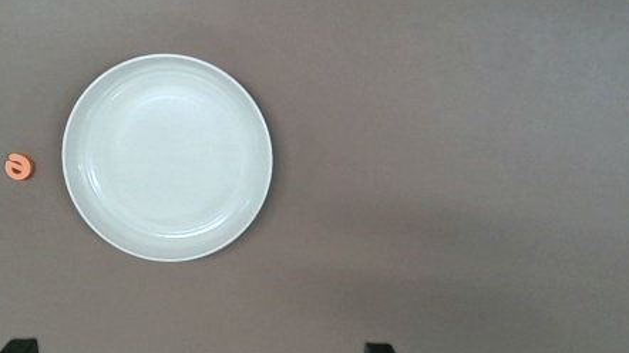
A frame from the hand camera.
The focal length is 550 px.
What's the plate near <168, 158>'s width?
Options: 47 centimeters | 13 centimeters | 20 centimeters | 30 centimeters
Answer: 20 centimeters
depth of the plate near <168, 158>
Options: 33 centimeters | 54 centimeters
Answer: 54 centimeters
